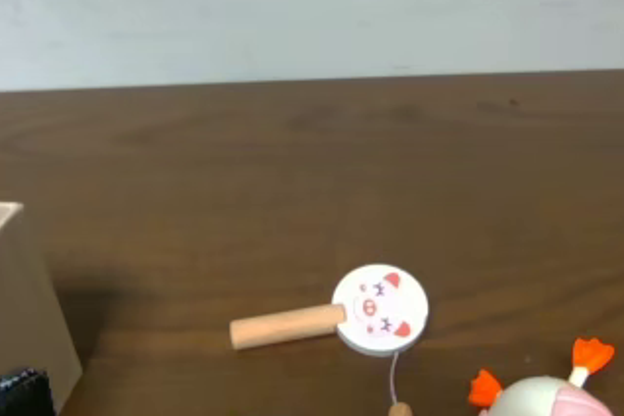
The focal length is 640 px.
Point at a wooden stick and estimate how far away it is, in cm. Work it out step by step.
Pixel: (305, 322)
Edges: (232, 335), (344, 316)
Apparent size = √((344 − 232)² + (335 − 316)²) = 114 px
Physical size ≈ 5.7 cm
Depth = focal length × physical size / apparent size = 640 × 5.7 / 114 = 32.0 cm
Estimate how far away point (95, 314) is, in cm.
35.0
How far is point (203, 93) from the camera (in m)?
0.60
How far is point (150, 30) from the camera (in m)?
0.58
